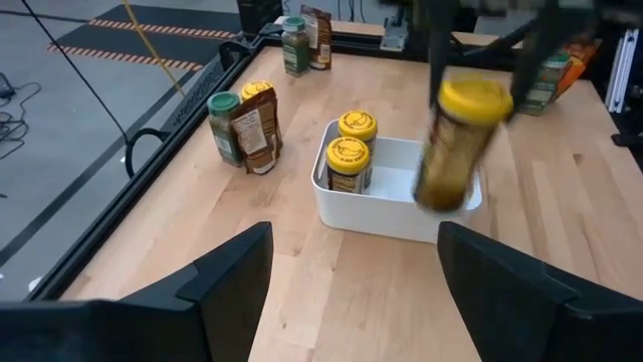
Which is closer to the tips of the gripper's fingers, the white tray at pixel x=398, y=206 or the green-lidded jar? white tray
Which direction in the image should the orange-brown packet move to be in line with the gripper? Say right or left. right
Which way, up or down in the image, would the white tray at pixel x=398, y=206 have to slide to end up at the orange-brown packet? up
